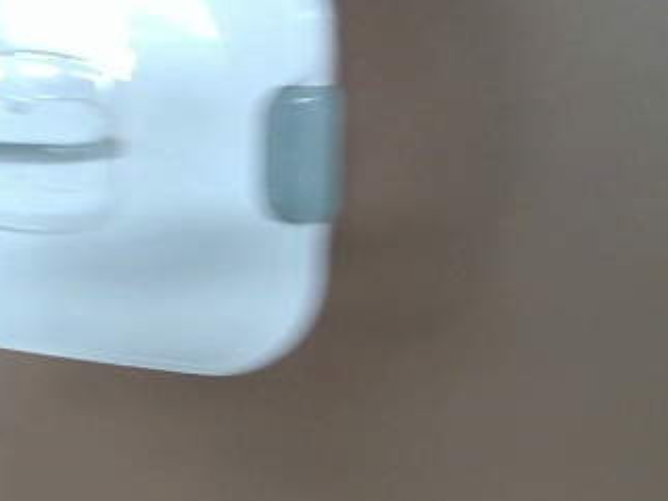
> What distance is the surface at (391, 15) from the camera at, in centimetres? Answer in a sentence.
The range from the camera to the surface at (391, 15) is 52.0 cm.
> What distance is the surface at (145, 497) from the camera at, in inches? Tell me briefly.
The surface at (145, 497) is at a depth of 24.6 in.
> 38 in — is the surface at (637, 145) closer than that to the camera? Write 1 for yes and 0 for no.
1
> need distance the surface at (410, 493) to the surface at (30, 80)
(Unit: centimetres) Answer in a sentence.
The surface at (30, 80) lies at a distance from the surface at (410, 493) of about 37.4 cm.
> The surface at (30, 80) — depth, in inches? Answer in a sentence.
Measured from the camera, the surface at (30, 80) is 16.6 in away.
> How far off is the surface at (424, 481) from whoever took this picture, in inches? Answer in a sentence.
Relative to the camera, the surface at (424, 481) sits at a depth of 22.6 in.
